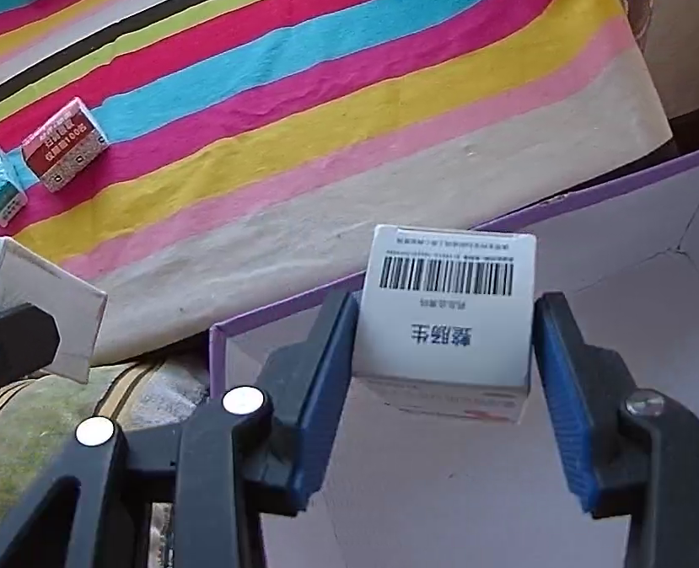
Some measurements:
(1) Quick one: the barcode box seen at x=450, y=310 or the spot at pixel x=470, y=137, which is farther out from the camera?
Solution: the spot at pixel x=470, y=137
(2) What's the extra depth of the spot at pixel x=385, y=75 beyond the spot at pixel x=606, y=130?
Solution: roughly 6.3 centimetres
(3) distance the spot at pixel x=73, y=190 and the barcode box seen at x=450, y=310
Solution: roughly 31.8 centimetres
